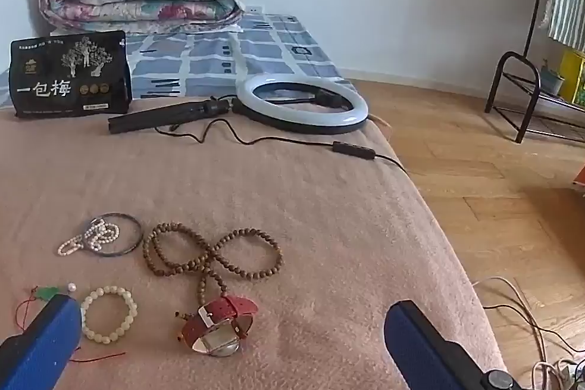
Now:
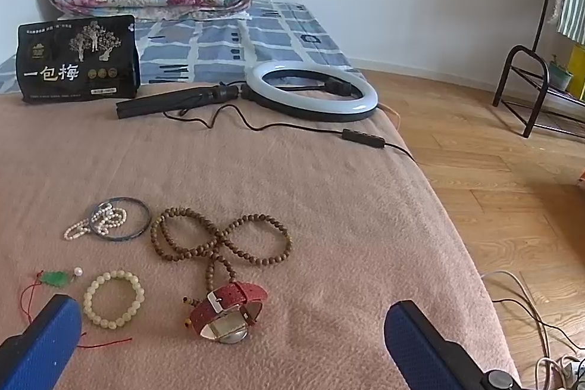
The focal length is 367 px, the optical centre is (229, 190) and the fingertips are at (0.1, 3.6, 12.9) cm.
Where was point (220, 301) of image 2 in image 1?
[210, 316]
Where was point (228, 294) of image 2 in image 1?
[219, 309]
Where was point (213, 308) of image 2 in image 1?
[204, 323]
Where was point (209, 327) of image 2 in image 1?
[201, 340]
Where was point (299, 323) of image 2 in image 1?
[290, 335]
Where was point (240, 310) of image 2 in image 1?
[231, 324]
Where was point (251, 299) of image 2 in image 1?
[241, 313]
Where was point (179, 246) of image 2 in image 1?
[171, 261]
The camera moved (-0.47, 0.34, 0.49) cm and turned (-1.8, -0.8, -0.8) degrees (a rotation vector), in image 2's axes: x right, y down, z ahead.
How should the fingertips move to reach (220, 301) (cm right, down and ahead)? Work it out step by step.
Same point in image 1: (210, 316)
Lens distortion: small
Corrected for the turn = (210, 316) rotated by (1.8, 0.8, 0.8) degrees = (214, 303)
Parallax in x = 214 - 220 = -6 px, too small to triangulate
Depth by eye ≈ 26.4 cm
Right of the camera ≈ -0.7 cm
Down from the camera ≈ 8.2 cm
Offset = (right, down, depth) - fingertips = (-0.7, 8.2, 26.4) - (0.1, 3.6, 12.9) = (-0.8, 4.6, 13.5) cm
Would the fingertips close on that exact spot? no
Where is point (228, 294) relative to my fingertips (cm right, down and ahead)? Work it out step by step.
Same point in image 1: (219, 309)
Lens distortion: small
Corrected for the turn = (219, 309) rotated by (1.8, 0.8, 0.8) degrees = (223, 296)
Parallax in x = 223 - 228 = -5 px, too small to triangulate
Depth by eye ≈ 26.8 cm
Right of the camera ≈ 0.0 cm
Down from the camera ≈ 7.8 cm
Offset = (right, down, depth) - fingertips = (0.0, 7.8, 26.8) - (0.1, 3.6, 12.9) = (-0.1, 4.2, 13.9) cm
Would the fingertips close on that exact spot? no
